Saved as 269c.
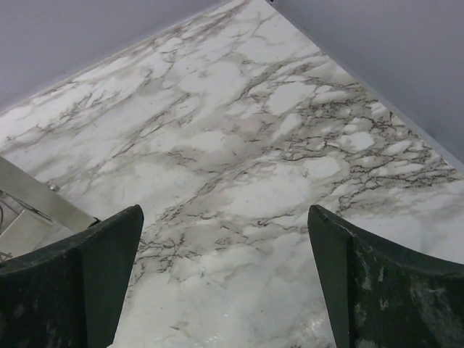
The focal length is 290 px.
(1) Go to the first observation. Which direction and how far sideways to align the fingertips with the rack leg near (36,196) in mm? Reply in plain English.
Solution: 156mm left, roughly.
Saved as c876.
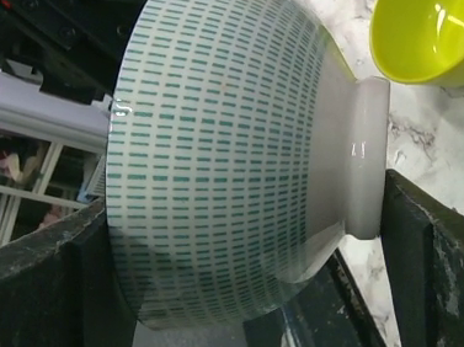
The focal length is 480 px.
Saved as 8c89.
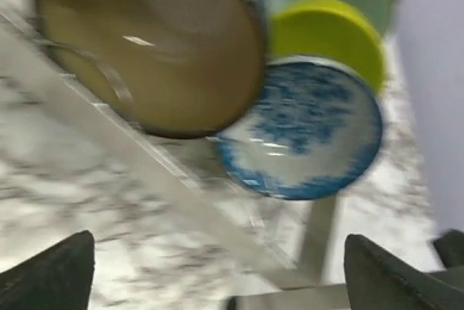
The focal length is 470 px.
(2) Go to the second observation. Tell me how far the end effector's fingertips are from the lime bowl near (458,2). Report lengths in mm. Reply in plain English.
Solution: My estimate: 245mm.
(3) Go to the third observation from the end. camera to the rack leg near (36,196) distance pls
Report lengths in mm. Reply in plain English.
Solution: Somewhere near 230mm.
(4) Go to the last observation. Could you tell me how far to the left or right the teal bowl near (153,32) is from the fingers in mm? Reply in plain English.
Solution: My estimate is 39mm left.
